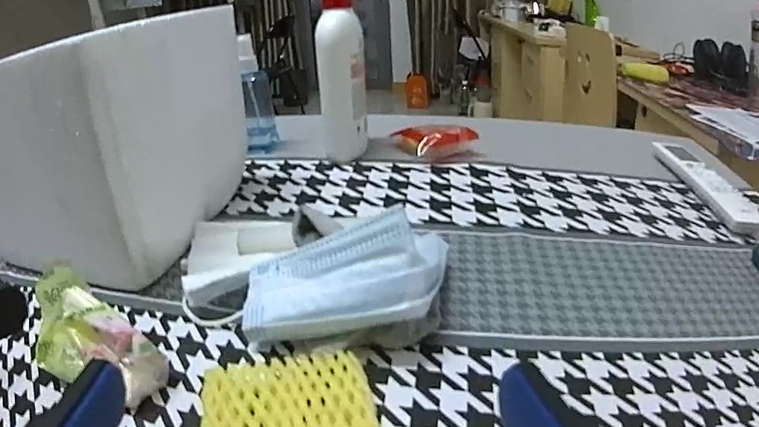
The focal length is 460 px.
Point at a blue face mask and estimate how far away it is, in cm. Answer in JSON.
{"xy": [378, 272], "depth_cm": 20.3}
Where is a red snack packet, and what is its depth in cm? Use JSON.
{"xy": [420, 141], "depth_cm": 43.6}
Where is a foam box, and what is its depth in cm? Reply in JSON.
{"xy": [100, 144], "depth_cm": 22.9}
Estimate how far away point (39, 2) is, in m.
2.432
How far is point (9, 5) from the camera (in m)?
2.174
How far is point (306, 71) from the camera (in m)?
3.912
